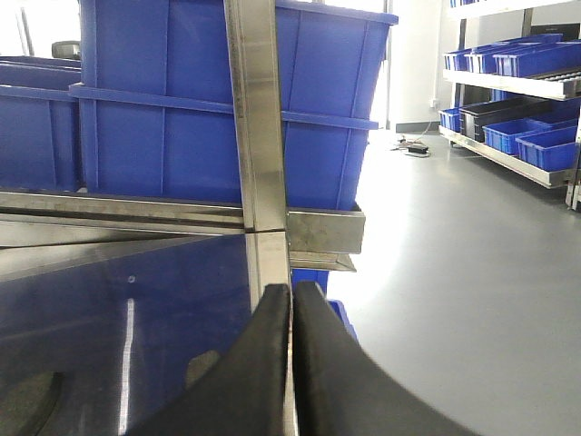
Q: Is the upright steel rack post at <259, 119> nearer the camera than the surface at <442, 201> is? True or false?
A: true
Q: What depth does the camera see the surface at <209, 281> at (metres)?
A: 0.536
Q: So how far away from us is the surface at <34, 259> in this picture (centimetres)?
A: 61.8
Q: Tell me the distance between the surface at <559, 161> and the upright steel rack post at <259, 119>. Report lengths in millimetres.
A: 2936
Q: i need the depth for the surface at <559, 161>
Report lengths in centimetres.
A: 295.3
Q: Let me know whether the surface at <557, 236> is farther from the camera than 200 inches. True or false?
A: false
